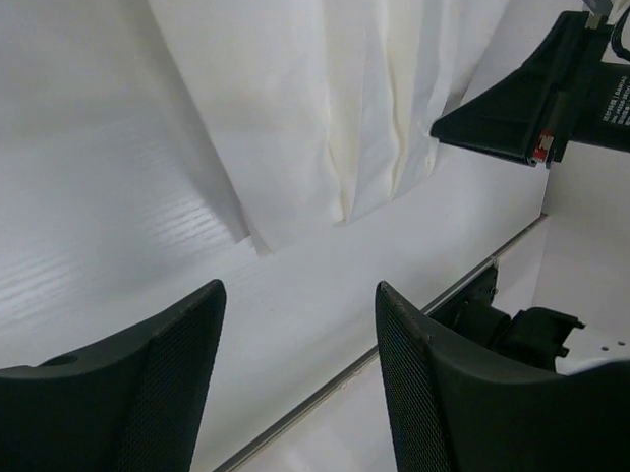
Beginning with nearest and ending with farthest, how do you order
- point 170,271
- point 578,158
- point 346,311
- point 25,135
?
1. point 25,135
2. point 170,271
3. point 346,311
4. point 578,158

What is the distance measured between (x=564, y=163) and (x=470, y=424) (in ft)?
2.38

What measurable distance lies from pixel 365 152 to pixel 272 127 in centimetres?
7.0

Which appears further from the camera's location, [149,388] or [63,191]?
[63,191]

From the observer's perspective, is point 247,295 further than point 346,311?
No

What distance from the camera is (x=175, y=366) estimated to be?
0.10m

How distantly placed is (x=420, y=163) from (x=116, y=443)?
0.985ft

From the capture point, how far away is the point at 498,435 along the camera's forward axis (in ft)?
0.18

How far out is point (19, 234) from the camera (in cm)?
19.4

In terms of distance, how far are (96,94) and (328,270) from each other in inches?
8.85

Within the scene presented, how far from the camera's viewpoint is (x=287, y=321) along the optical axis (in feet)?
1.13

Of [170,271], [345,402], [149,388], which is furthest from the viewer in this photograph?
[345,402]

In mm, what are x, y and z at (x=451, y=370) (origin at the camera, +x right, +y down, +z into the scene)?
(24, 24, 69)

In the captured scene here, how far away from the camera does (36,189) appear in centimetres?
19.3

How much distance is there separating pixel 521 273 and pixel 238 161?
0.63 meters

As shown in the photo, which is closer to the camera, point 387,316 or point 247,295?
point 387,316

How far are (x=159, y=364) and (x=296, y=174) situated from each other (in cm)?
16.5

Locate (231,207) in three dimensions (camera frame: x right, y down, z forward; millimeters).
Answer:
(-56, -20, 271)

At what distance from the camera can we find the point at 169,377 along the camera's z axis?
0.09m

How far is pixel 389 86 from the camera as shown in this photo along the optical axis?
252 mm

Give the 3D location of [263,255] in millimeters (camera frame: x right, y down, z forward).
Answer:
(-38, 15, 296)

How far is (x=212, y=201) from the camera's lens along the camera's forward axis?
26.0 centimetres

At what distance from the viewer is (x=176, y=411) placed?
0.315 ft
